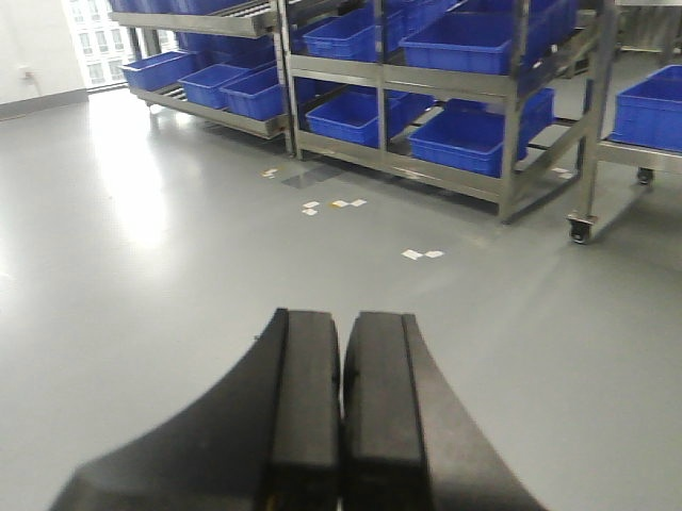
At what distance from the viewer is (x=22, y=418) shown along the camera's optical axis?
1.293 meters

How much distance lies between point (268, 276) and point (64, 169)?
5.769 ft

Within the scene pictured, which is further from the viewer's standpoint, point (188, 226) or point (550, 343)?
point (188, 226)

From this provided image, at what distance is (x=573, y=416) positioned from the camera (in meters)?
1.189

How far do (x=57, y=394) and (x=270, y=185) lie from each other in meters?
1.408

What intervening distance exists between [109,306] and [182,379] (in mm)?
489

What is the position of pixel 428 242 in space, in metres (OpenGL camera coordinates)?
(0.364, -0.037, -1.942)

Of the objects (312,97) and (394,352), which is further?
(312,97)

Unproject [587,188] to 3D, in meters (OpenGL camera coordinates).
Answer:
(0.865, 0.145, -1.786)

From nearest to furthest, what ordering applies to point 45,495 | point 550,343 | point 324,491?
point 324,491, point 45,495, point 550,343

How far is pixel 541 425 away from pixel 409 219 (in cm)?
106.7

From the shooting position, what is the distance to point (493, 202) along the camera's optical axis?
2.203 metres

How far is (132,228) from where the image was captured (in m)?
2.223

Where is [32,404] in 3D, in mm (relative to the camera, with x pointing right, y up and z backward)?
(-750, -434, -1338)

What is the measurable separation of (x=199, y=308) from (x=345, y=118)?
4.913 ft

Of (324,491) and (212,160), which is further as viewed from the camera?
(212,160)

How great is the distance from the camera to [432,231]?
2.018 metres

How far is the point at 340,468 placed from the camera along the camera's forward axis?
78mm

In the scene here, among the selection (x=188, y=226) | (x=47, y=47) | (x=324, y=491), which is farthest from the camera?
(x=47, y=47)

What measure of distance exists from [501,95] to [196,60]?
2.638 meters

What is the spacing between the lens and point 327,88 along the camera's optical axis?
298.2cm

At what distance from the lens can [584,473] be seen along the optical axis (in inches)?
41.79

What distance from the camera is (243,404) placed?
86mm
